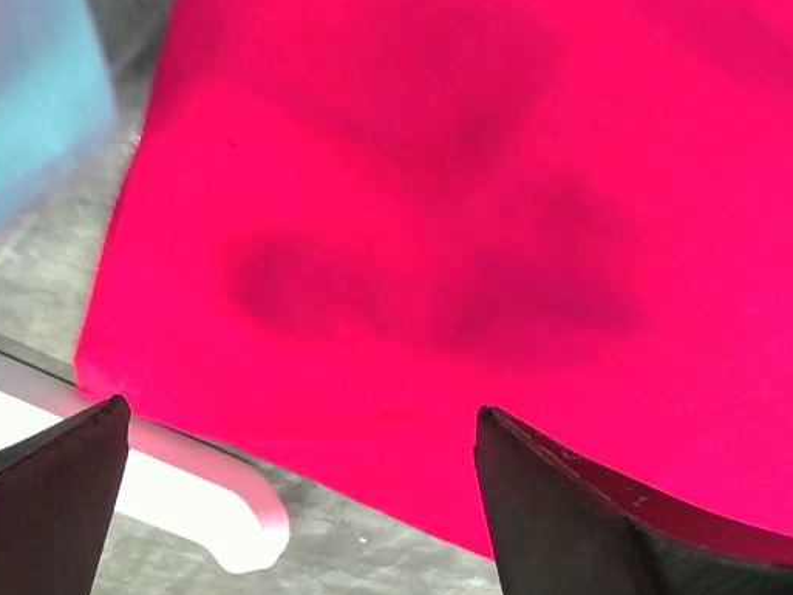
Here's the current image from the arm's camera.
The side offset from the fingertips to the red cloth near 424,195 works out to 34 mm to the right.
The along-axis distance from the fingertips to the red cloth near 424,195 works out to 65 mm.
